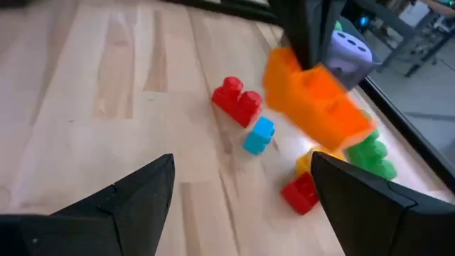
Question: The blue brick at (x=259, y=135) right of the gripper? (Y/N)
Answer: Y.

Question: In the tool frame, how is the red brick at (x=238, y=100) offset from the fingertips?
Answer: 0.2 inches right, 0.8 inches down, 8.0 inches forward.

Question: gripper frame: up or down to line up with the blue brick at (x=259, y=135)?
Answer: Down.

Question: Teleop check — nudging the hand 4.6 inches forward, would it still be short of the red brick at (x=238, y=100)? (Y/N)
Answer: Y.

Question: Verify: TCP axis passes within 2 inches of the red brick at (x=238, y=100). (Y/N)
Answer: Y.

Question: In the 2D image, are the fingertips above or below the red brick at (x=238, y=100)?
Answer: Below.

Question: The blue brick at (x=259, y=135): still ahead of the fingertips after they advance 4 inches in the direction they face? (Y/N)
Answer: Y.

